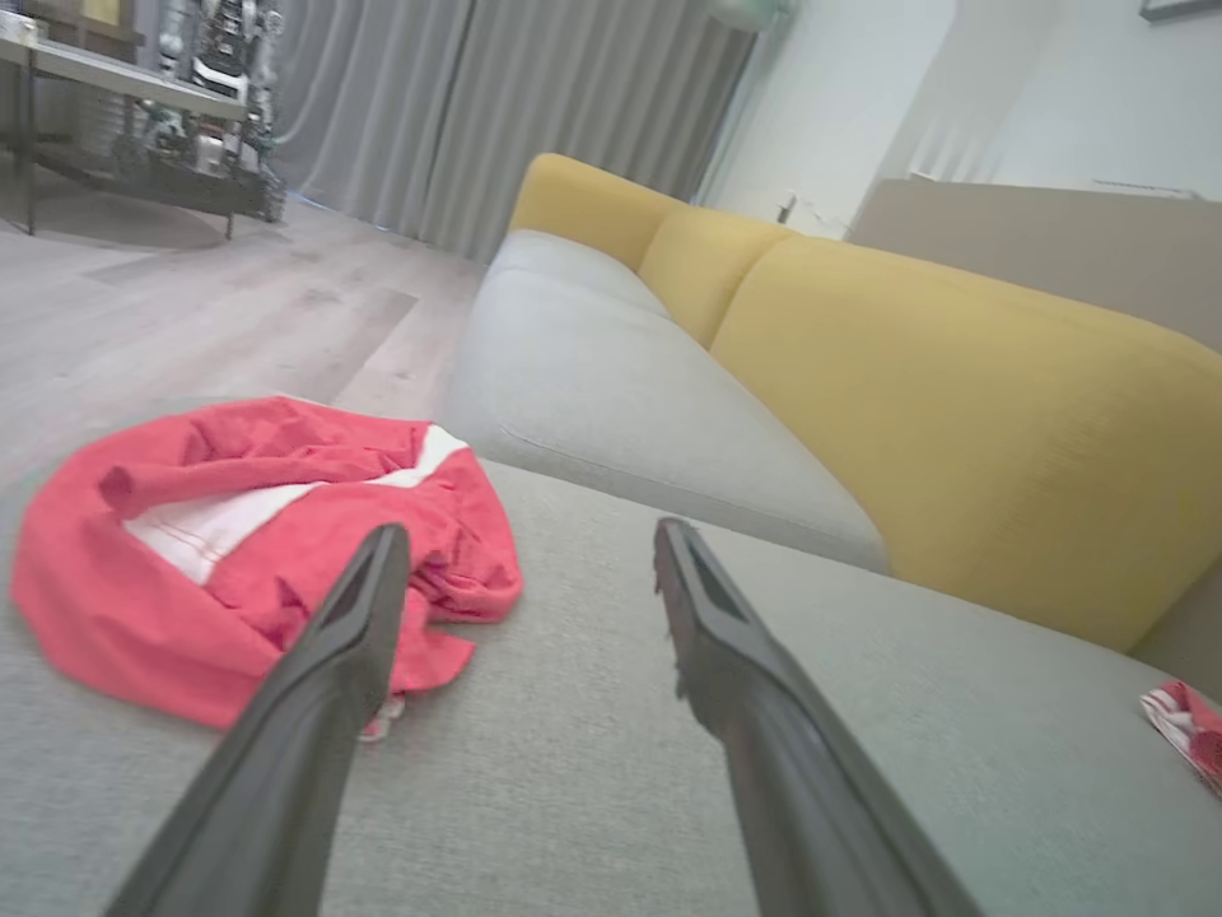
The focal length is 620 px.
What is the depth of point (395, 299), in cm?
225.5
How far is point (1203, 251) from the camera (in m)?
0.826
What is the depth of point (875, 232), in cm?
167.2
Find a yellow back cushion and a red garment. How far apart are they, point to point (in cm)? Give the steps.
Yellow back cushion: pixel (1044, 437), depth ~ 66.8 cm
Red garment: pixel (173, 641), depth ~ 22.3 cm
Gap across the image ~ 70.2 cm
Depth gap = 66.8 - 22.3 = 44.5 cm
Distance = sqrt(gap across the image**2 + depth gap**2) = sqrt(70.2**2 + 44.5**2) = 83.1 cm
